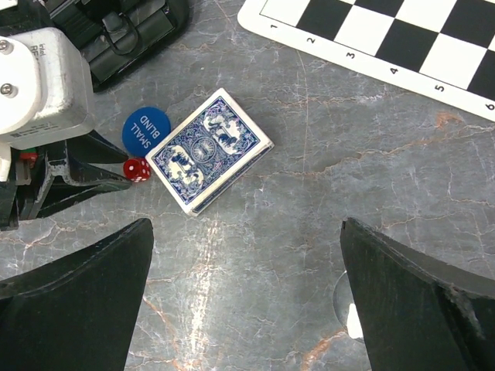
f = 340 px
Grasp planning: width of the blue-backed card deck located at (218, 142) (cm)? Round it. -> 9
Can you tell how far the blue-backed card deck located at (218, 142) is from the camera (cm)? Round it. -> 27
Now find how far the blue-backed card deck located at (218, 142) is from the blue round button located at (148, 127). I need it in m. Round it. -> 0.08
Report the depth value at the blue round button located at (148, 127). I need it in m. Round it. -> 0.31
